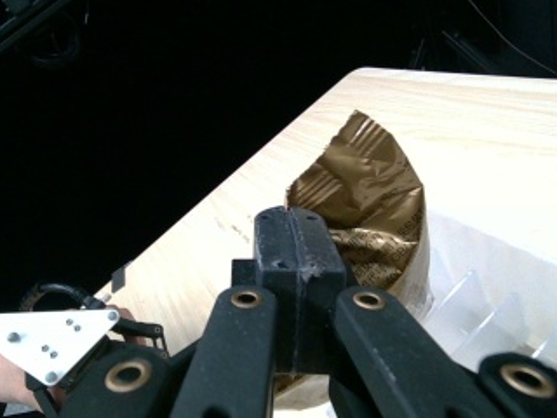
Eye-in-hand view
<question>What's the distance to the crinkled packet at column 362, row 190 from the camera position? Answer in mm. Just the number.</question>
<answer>126</answer>
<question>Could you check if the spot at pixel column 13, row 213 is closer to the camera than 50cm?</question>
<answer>No.</answer>
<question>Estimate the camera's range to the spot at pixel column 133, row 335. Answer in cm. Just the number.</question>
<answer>31.4</answer>
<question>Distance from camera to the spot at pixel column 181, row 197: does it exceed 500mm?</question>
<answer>Yes.</answer>
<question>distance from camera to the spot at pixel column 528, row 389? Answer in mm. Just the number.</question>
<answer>56</answer>
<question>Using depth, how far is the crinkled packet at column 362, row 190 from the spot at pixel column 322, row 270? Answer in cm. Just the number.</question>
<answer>5.1</answer>
